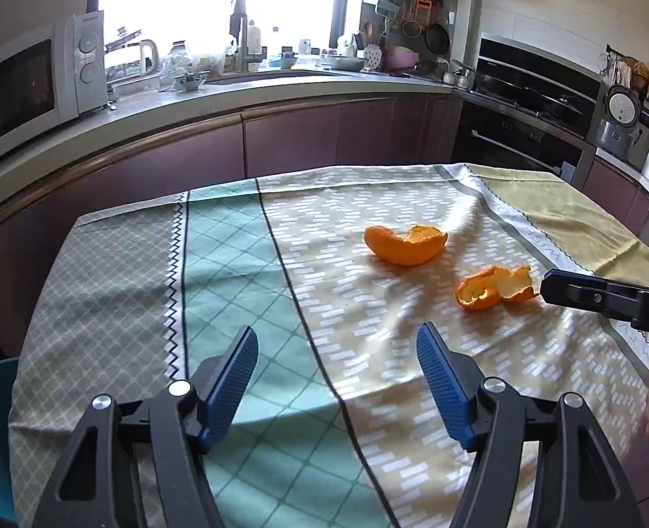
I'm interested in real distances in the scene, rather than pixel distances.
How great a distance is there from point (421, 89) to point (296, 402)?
1.372m

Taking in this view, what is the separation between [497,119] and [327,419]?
1.727m

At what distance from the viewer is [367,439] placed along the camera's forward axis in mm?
136

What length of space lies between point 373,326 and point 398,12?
205.0 centimetres

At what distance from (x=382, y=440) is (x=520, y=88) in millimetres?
1867

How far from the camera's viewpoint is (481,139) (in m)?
1.383

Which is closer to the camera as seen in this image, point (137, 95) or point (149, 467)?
point (149, 467)

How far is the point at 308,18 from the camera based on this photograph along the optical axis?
119.8cm

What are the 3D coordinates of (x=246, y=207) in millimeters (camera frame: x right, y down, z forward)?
(-85, -61, 306)

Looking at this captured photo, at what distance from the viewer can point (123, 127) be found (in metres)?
0.370

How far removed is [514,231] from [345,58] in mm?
1299

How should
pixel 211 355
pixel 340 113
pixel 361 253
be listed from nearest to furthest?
pixel 211 355 → pixel 361 253 → pixel 340 113

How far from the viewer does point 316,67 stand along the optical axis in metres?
1.182

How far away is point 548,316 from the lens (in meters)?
0.204

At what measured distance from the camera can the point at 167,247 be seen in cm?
24.4

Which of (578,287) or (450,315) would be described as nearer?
(578,287)

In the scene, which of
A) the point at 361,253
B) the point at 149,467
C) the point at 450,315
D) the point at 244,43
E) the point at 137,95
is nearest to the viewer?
the point at 149,467

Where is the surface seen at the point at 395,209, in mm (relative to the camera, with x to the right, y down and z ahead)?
(82, -63, 326)

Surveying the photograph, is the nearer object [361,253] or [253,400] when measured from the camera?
[253,400]

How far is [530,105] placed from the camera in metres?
1.168

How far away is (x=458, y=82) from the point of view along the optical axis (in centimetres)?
152.6

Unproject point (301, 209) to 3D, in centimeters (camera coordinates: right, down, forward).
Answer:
(-2.4, -5.8, 30.7)

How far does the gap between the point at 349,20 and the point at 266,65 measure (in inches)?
30.49
